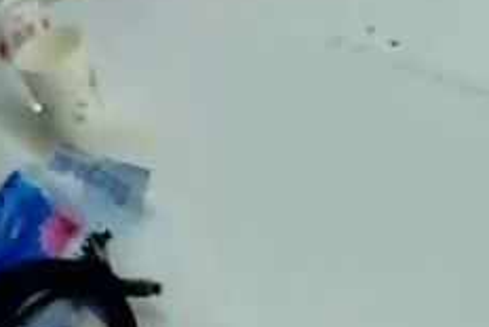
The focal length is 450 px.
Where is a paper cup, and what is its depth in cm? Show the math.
Location: (51, 62)
Opposite edges: (34, 96), (90, 65)
Size in the image = √((90 − 34)² + (96 − 65)²) = 64 px
Real size ≈ 5.3 cm
Distance = focal length × real size / size in the image = 450 × 5.3 / 64 = 37.3 cm
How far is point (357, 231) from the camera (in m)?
0.272
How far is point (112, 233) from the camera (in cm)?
29.6
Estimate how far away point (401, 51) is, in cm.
40.5
